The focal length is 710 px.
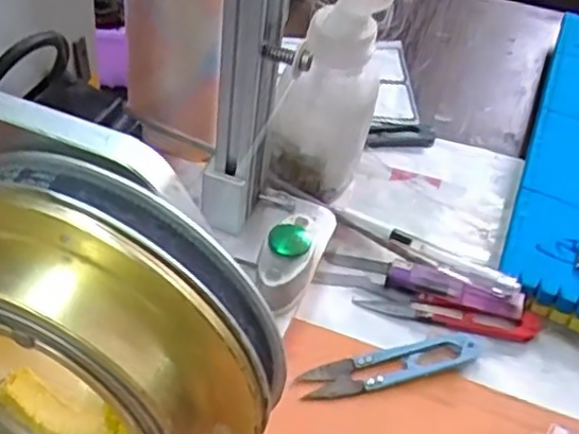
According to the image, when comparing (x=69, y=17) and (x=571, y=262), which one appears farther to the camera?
(x=571, y=262)

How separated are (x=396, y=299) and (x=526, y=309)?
0.076m

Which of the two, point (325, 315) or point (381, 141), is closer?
point (325, 315)

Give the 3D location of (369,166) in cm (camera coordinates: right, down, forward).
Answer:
(5.7, -3.7, 51.8)

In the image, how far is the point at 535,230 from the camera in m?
0.457

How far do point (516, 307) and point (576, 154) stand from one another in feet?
0.500

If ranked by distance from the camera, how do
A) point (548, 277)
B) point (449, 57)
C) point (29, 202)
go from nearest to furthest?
1. point (29, 202)
2. point (548, 277)
3. point (449, 57)

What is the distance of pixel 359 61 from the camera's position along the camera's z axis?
420 millimetres

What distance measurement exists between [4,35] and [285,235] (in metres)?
0.176

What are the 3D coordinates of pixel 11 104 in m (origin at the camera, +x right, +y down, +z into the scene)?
(-0.080, -0.032, 0.196)

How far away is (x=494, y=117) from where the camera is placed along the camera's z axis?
22.85 inches

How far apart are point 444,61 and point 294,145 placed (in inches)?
8.97

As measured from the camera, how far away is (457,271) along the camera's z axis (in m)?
0.433

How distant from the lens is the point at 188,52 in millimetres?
424

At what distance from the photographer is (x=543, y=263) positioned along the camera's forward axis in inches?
17.28

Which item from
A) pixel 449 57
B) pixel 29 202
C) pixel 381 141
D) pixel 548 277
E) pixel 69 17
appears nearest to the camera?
pixel 29 202

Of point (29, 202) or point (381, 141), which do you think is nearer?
point (29, 202)

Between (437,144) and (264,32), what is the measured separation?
0.237 metres

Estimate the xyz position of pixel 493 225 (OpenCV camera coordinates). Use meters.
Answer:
(0.135, 0.006, 0.487)

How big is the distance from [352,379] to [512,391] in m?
0.089

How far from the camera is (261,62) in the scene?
355mm

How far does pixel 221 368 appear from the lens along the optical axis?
0.621 feet

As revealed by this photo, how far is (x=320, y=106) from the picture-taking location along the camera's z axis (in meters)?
0.434
